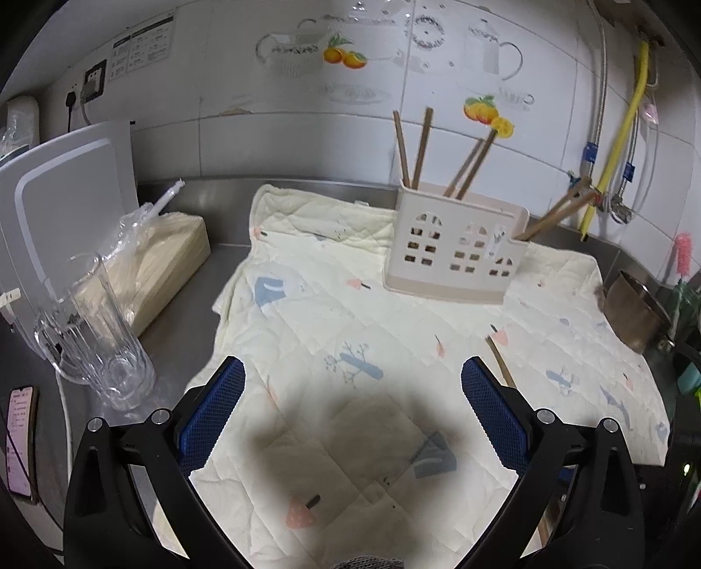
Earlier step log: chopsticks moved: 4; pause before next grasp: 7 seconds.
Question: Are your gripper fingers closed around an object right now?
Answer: No, they are open.

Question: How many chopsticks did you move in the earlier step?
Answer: You moved 4 chopsticks.

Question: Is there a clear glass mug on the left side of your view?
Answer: Yes, there is.

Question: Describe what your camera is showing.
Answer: Your open gripper with blue finger pads is above a quilted, patterned cloth on a metal kitchen counter, with a holder of wooden sticks, a clear mug and a tiled wall in view.

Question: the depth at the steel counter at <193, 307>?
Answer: 30.7cm

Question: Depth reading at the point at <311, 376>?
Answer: 24.0cm

